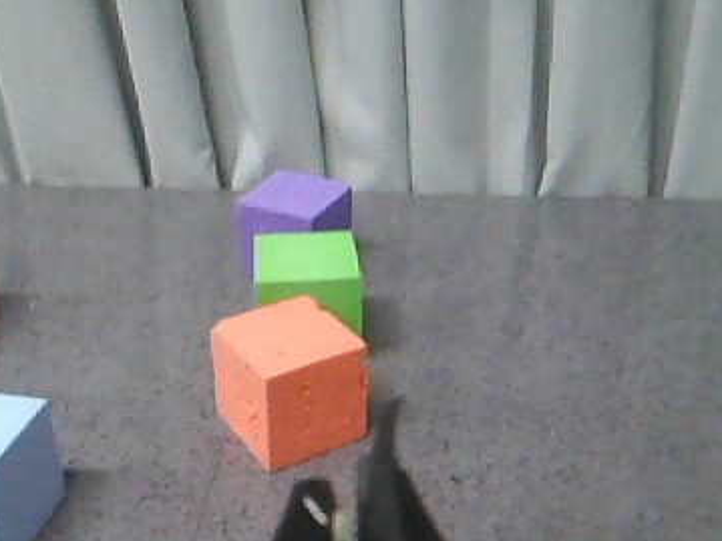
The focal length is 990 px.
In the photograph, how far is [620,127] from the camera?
0.78 meters

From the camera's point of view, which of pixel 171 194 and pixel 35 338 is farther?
pixel 171 194

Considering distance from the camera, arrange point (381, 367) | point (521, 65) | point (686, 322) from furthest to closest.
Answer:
1. point (521, 65)
2. point (686, 322)
3. point (381, 367)

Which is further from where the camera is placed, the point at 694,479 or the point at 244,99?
the point at 244,99

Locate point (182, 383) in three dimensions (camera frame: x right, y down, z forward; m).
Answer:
(-0.105, 0.066, 0.577)

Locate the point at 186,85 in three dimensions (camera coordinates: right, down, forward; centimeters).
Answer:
(-13.9, -14.7, 78.6)

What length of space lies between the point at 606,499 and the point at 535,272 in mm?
232

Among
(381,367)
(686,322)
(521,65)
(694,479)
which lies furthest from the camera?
(521,65)

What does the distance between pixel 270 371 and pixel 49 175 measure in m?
0.43

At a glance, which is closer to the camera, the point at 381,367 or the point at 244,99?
the point at 381,367

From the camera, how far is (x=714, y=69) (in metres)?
0.75

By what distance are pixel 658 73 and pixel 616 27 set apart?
2.28 inches

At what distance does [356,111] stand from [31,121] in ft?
0.87

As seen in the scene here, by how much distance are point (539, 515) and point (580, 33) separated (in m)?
0.40

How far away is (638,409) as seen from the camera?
558mm

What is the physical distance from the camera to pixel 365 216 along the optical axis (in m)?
0.78

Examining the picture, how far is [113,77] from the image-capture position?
788 mm

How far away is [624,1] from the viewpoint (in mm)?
728

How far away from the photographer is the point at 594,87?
2.502 feet

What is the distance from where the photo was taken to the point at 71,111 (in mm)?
797

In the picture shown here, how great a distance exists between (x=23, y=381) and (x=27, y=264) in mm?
147

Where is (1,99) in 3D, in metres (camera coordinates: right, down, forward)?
(-0.298, -0.141, 0.816)

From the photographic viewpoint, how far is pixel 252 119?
2.620 feet
